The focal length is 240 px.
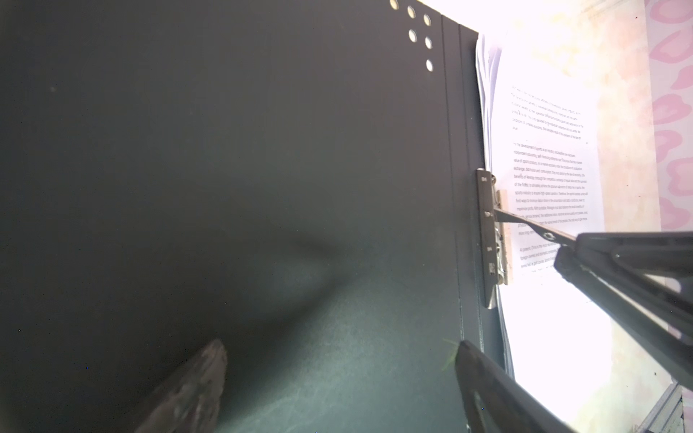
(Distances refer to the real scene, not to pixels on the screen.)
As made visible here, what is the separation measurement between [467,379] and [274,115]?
0.412 feet

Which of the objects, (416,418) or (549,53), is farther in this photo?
(549,53)

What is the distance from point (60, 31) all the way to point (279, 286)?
0.367 feet

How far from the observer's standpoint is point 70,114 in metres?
0.08

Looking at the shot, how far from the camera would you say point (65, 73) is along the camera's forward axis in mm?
80

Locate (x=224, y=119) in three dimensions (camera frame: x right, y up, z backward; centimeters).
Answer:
(-4.8, 3.7, -10.2)

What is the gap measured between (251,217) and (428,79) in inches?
5.64

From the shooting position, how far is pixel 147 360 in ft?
0.28

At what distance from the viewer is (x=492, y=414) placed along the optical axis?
0.240 ft

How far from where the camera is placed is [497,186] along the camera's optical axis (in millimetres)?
195

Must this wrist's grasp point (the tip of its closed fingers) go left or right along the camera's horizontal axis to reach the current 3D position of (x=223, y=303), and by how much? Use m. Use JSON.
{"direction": "left", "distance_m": 0.046}

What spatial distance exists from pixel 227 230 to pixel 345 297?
0.06 meters

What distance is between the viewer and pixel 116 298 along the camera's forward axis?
83 millimetres

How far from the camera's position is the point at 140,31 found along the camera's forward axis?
3.53 inches

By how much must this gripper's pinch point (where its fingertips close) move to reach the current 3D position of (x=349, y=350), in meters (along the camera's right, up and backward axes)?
(0.005, -0.014, -0.030)

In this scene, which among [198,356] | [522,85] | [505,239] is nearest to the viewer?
[198,356]

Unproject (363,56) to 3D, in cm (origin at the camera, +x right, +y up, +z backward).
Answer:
(1.3, 8.4, -13.8)

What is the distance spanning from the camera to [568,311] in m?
0.25

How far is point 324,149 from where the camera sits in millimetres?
123

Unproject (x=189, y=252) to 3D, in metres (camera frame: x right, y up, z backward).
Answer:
(-0.058, -0.014, -0.093)

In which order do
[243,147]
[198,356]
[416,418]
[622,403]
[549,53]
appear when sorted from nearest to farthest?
[198,356] → [243,147] → [416,418] → [549,53] → [622,403]

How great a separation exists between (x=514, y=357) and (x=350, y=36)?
0.806ft

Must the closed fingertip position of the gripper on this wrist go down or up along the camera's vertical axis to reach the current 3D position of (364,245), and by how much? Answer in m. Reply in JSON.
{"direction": "up", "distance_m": 0.035}

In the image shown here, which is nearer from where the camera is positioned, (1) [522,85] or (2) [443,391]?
(2) [443,391]

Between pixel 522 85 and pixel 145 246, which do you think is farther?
pixel 522 85

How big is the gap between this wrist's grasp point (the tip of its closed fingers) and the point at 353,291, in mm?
37

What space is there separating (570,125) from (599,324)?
0.22 m
